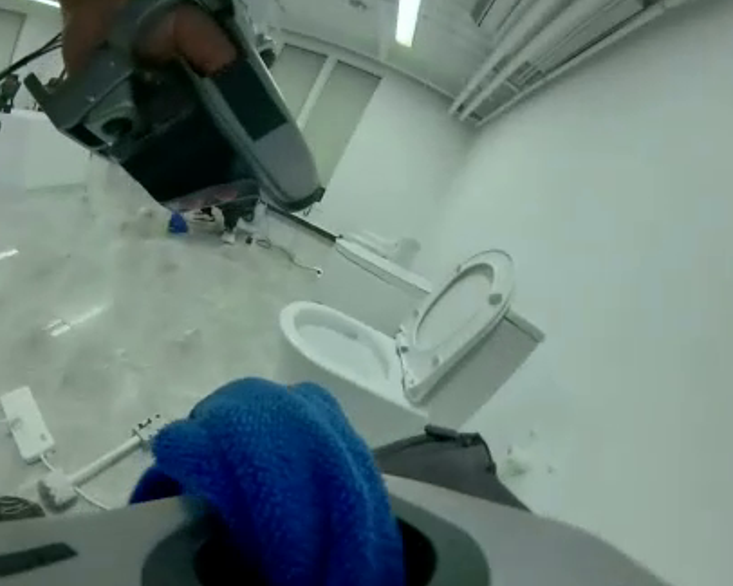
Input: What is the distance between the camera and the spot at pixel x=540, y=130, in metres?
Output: 1.86 metres.
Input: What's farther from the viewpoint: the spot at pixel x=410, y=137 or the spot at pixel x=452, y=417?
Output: The spot at pixel x=410, y=137.
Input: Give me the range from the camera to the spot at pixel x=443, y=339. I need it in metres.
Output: 0.70 metres.
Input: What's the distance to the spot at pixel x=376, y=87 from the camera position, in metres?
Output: 3.66 metres.
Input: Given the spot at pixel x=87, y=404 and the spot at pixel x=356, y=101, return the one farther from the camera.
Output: The spot at pixel x=356, y=101.
